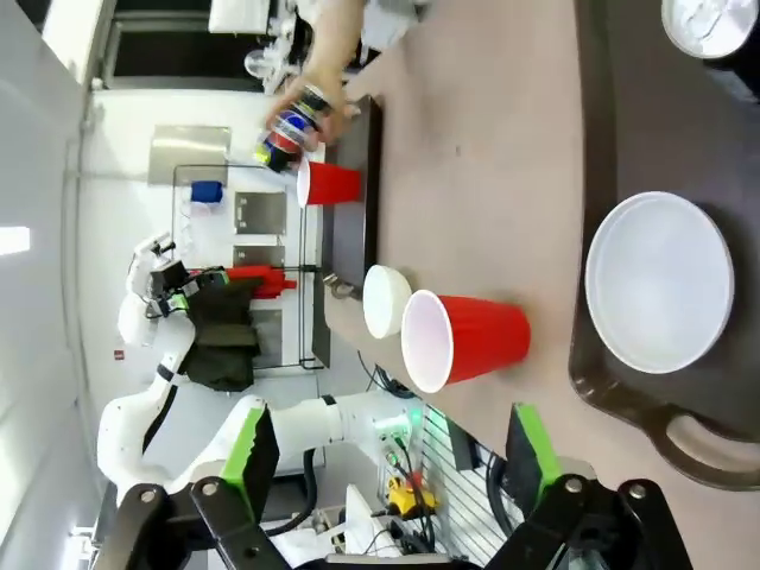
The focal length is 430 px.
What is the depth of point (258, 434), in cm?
12.0
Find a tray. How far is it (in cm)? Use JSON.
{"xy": [666, 127], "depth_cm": 25.8}
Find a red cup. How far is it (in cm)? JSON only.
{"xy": [457, 339], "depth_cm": 36.5}
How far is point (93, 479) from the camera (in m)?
3.103
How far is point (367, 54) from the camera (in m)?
2.591
